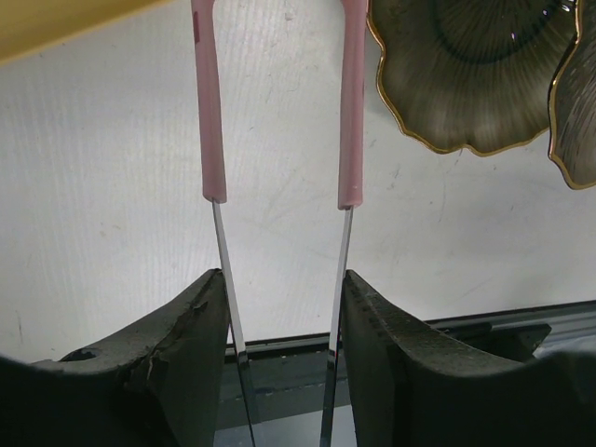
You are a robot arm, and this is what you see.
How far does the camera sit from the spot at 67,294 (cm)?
31.2 cm

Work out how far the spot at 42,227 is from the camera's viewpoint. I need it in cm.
27.4 cm

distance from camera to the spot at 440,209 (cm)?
40.7 cm

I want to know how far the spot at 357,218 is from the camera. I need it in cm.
37.4 cm

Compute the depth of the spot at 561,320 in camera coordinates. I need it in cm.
66.6 cm

